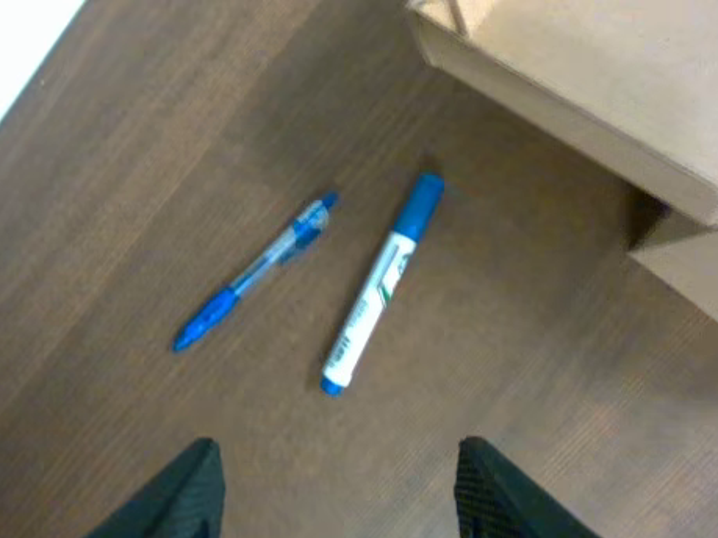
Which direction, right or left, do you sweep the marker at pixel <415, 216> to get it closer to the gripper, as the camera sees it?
left
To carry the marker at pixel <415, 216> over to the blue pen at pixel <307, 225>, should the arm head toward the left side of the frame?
yes
